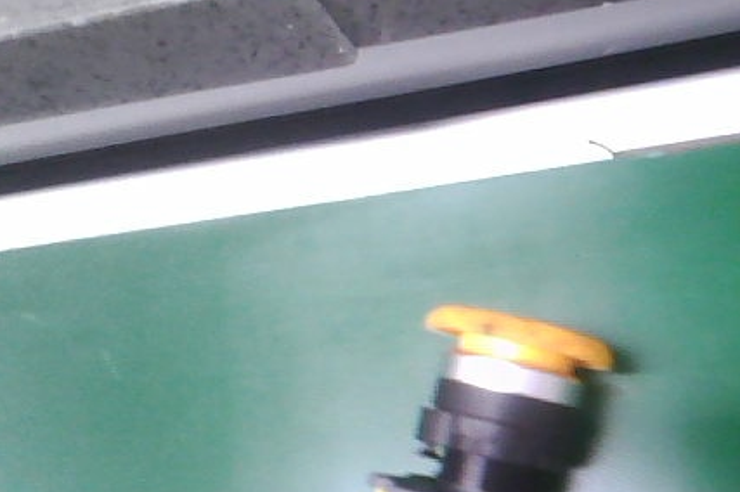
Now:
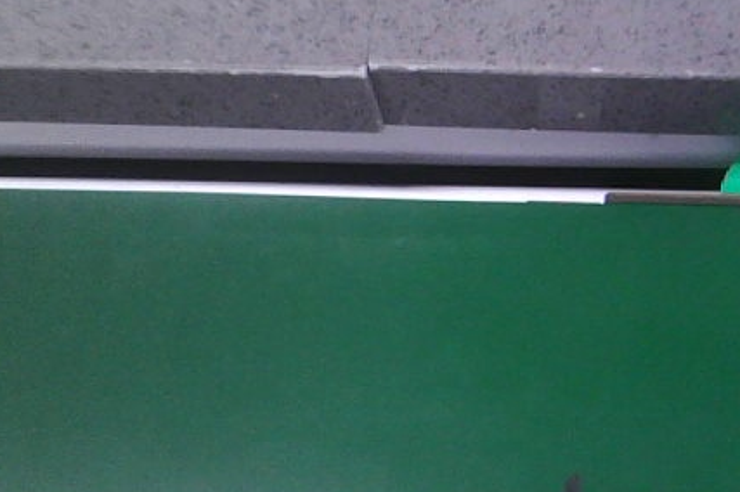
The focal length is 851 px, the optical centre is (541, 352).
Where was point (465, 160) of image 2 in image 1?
[504, 70]
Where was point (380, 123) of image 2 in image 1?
[347, 50]
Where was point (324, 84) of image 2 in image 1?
[228, 7]
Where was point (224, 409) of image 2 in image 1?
out of view
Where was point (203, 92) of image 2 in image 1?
[53, 63]
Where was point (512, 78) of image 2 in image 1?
out of view
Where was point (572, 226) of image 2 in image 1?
[706, 193]
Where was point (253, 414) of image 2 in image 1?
out of view
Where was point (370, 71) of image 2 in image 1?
out of view
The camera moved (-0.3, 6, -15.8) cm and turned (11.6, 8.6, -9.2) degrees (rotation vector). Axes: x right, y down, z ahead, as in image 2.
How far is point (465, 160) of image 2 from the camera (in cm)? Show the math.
Same point in image 1: (504, 70)
Lens distortion: small
With the camera's turn undone = (504, 70) rotated by (-11.6, -8.6, 9.2) degrees = (410, 236)
Disparity in y = 236 - 160 = 76 px
Pixels from centre = 236 - 352 = -116 px
Depth = (focal length * move down - pixels from centre * move ahead) / disparity = (851 * 6 - (-116) * (-15.8)) / 76 = (5106 - 1832.8) / 76 = 3273.2 / 76 = 43.1 cm
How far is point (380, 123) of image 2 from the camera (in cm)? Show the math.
Same point in image 1: (347, 50)
Lens distortion: small
With the camera's turn undone = (347, 50) rotated by (-11.6, -8.6, 9.2) degrees = (259, 188)
Disparity in x = 259 - 380 = -121 px
Pixels from centre = 259 - 541 = -282 px
Depth = (focal length * move right - pixels from centre * move ahead) / disparity = (851 * (-0.3) - (-282) * (-15.8)) / (-121) = (-255.3 - 4455.6) / (-121) = -4710.9 / (-121) = 38.9 cm
